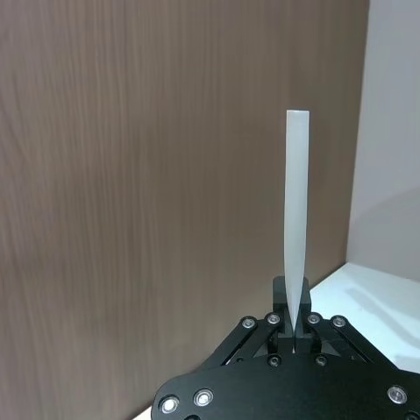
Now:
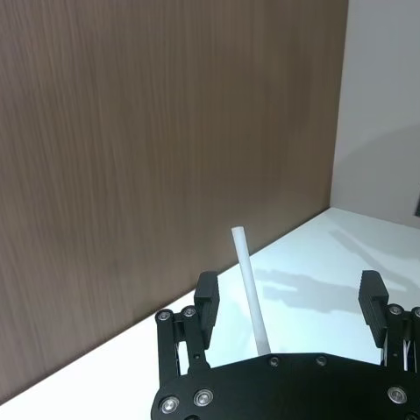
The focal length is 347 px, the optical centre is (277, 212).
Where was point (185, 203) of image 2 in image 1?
[212, 268]
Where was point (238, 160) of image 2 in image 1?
[263, 222]
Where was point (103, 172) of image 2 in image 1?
[139, 243]
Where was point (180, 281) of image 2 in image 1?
[202, 347]
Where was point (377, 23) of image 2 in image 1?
[393, 89]
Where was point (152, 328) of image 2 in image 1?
hidden
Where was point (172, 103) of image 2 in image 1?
[206, 174]
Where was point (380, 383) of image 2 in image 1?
on the gripper
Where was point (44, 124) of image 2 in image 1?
[90, 202]
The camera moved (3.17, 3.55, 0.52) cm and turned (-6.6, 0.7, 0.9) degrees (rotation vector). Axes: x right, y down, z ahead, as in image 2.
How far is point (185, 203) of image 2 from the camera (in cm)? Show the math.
Match in image 1: (212, 268)
Lens distortion: small
With the camera's turn undone = (212, 268) rotated by (6.6, -0.7, -0.9) degrees = (209, 229)
Parallax in y = 229 − 203 = 26 px
Pixels from centre = 229 − 212 = 17 px
Depth = (focal length × move down − pixels from centre × move ahead) ÷ parallax = (347 × 3.55 − 17 × 0.52) ÷ 26 = (1231.85 − 8.84) ÷ 26 = 1223.01 ÷ 26 = 47.0 cm
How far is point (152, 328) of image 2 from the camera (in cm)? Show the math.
Match in image 1: hidden, so can't triangulate
Depth ≈ 43.5 cm
